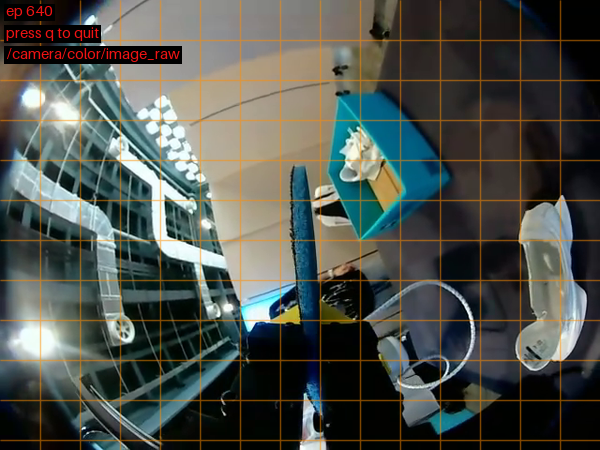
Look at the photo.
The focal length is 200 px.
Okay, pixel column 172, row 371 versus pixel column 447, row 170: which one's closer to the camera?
Pixel column 447, row 170
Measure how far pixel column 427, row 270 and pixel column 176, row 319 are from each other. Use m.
7.01 m
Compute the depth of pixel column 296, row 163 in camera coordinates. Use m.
2.25 m
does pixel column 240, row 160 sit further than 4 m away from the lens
No
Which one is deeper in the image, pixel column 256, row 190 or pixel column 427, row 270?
Pixel column 256, row 190
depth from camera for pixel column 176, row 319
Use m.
4.82 m
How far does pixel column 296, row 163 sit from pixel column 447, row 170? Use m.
2.07 m
